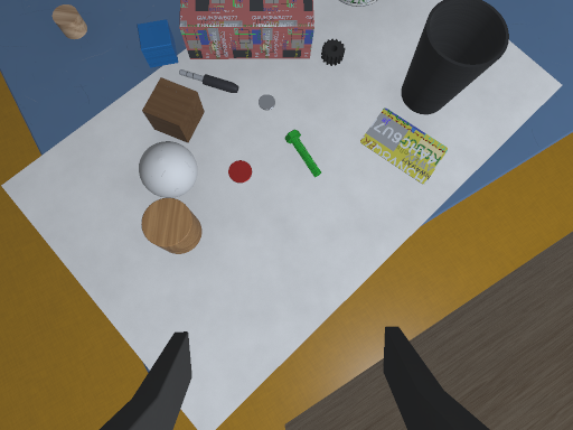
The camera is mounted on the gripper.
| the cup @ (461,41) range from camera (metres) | 0.393 |
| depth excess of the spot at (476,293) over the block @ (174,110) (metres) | 0.867 |
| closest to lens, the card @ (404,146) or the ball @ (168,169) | ball |
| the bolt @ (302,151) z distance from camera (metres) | 0.411 |
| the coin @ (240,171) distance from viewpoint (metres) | 0.414 |
